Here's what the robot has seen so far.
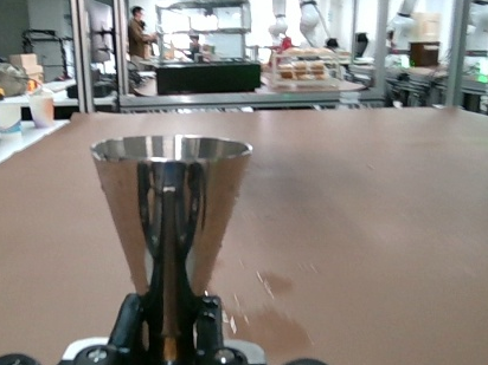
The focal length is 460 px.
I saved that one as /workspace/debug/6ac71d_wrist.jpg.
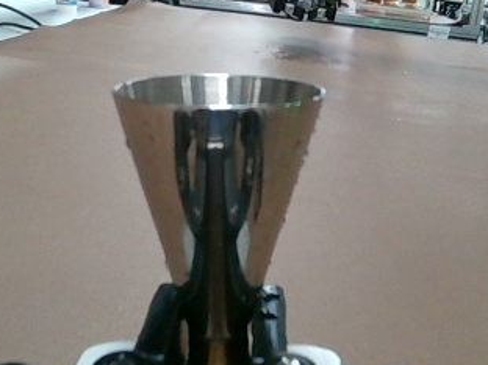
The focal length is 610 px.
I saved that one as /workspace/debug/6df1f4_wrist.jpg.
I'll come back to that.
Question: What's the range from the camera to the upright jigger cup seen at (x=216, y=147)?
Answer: 11.8 cm

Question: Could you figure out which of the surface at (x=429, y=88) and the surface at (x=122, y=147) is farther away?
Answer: the surface at (x=429, y=88)

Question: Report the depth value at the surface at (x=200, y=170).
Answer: 12.1 cm

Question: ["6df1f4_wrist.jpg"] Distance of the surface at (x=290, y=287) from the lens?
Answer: 34.0 cm

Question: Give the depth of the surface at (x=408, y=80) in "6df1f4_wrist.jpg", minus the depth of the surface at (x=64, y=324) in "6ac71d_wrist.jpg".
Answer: 68.1 cm

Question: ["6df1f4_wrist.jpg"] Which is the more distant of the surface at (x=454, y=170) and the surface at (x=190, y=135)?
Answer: the surface at (x=454, y=170)

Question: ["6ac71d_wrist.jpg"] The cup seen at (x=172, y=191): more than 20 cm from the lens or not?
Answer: no

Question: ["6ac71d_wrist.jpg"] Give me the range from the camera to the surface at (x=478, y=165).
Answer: 81.1 cm

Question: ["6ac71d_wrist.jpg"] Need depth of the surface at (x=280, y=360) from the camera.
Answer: 31.2 cm

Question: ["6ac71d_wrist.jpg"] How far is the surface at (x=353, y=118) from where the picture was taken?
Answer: 130.6 cm

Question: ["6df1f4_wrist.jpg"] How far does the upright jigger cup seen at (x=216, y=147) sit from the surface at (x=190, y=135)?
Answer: 0.6 cm

